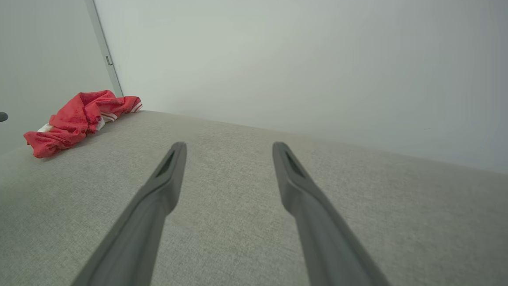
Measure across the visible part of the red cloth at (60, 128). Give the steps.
True size ≈ 18.4 cm
Edge pixels: (30, 145), (116, 97)
Apparent size = √((116 - 30)² + (145 - 97)²) = 98 px
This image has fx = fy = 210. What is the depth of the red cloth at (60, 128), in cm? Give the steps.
Depth = focal length · true size / apparent size = 210 · 18.4 / 98 = 39.4 cm
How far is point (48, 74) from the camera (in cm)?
70.8
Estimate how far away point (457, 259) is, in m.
0.16
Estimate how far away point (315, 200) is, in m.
0.07
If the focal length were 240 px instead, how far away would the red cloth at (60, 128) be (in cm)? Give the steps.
Depth = focal length · true size / apparent size = 240 · 18.4 / 98 = 45.1 cm
